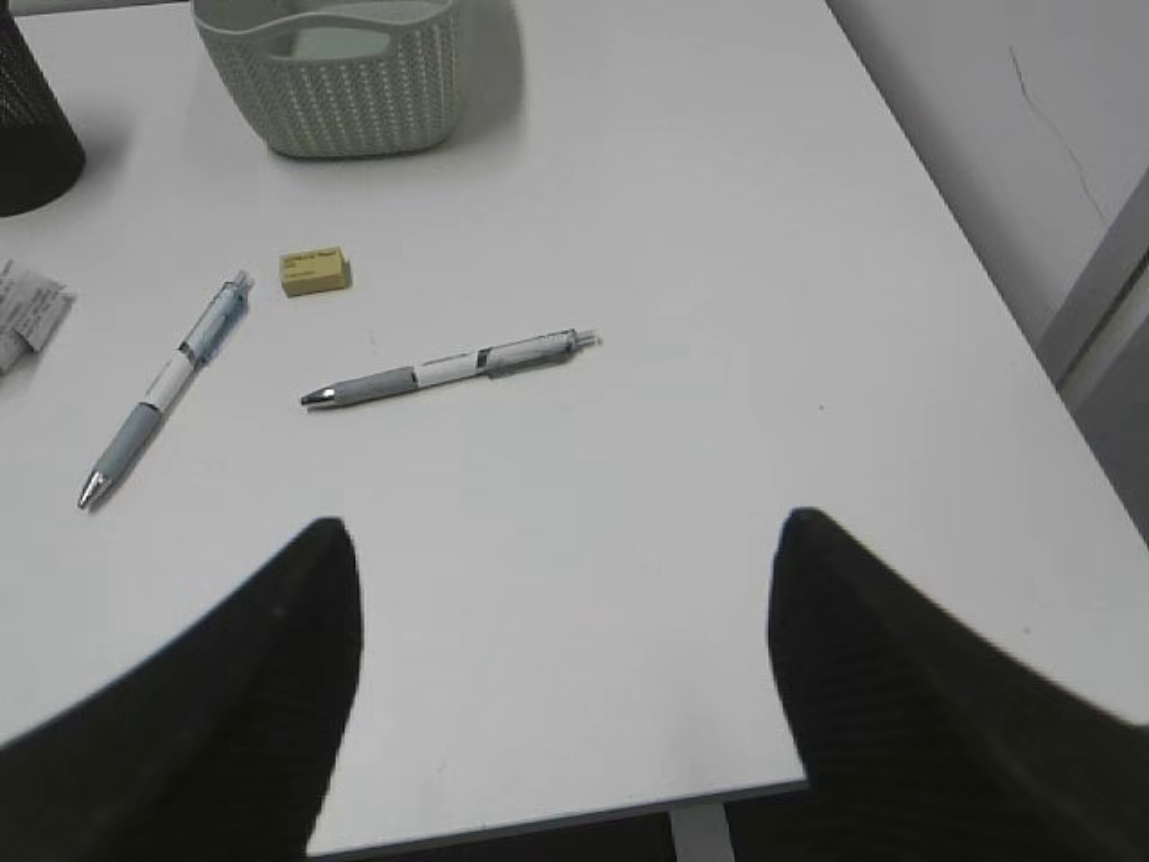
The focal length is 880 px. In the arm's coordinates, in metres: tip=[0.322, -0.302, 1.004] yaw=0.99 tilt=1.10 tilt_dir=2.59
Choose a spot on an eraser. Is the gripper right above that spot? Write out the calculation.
Eraser: at (316, 270)
Where the gripper would land: below the image
Gap right in the image ≈ -0.136 m
Gap up in the image ≈ 0.285 m
Image right, in the arm's axes = (cos(yaw), sin(yaw)) = (cos(0.99), sin(0.99)) = (0.549, 0.836)
Image up, in the arm's axes = (-sin(yaw), cos(yaw)) = (-0.836, 0.549)
Move = gap right × image right + gap up × image up = -0.136 × (0.549, 0.836) + 0.285 × (-0.836, 0.549) = (-0.313, 0.043) m
New position = tip + move = (0.322, -0.302) + (-0.313, 0.043) = (0.009, -0.259) m
Length of the move = √((-0.313)² + 0.043²) = 0.316 m
Lined up (within 0.02 m)? 0.316 ≥ 0.02, so no
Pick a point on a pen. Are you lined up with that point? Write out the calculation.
Pen: at (198, 349)
Where the gripper would land: below the image
Gap right in the image ≈ -0.187 m
Gap up in the image ≈ 0.235 m
Image right, in the arm's axes = (cos(yaw), sin(yaw)) = (cos(0.99), sin(0.99)) = (0.549, 0.836)
Image up, in the arm's axes = (-sin(yaw), cos(yaw)) = (-0.836, 0.549)
Move = gap right × image right + gap up × image up = -0.187 × (0.549, 0.836) + 0.235 × (-0.836, 0.549) = (-0.299, -0.027) m
New position = tip + move = (0.322, -0.302) + (-0.299, -0.027) = (0.023, -0.329) m
Length of the move = √((-0.299)² + (-0.027)²) = 0.300 m
Lined up (within 0.02 m)? 0.300 ≥ 0.02, so no
